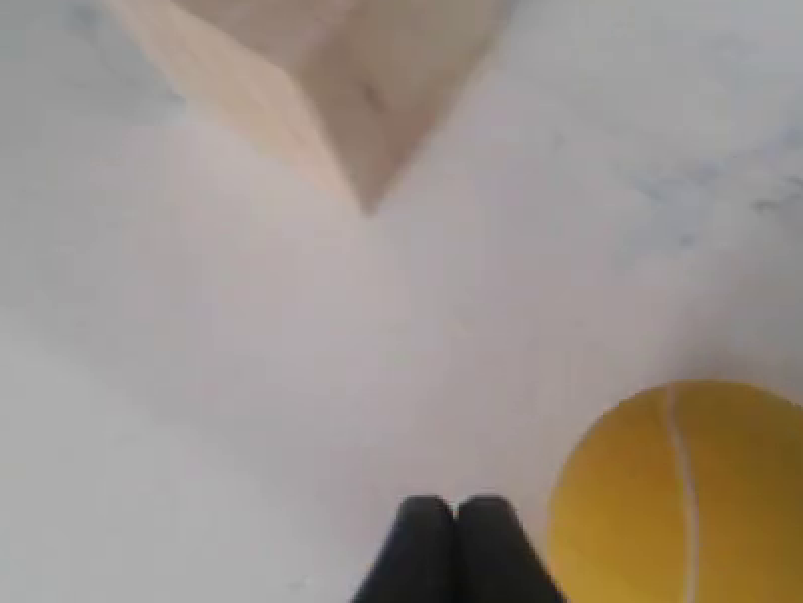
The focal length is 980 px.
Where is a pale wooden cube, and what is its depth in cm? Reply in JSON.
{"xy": [319, 5], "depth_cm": 18.9}
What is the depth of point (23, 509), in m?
0.230
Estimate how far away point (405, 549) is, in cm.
10.0
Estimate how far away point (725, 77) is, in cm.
25.0
